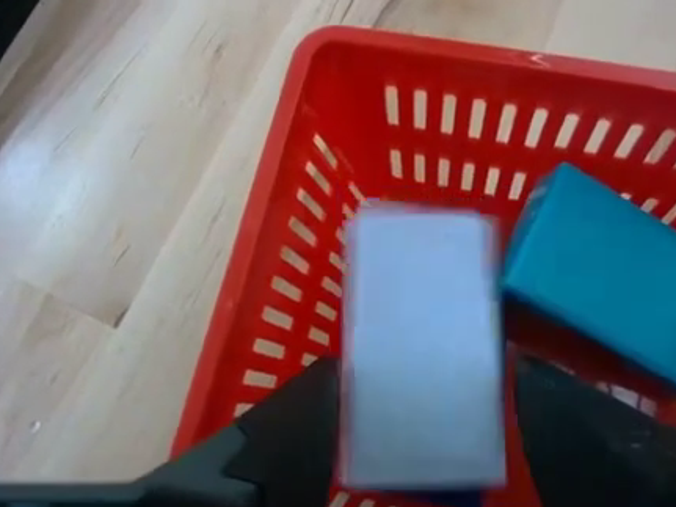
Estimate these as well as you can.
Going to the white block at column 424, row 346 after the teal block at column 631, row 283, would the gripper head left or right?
left
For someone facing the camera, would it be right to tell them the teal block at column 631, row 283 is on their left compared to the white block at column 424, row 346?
yes
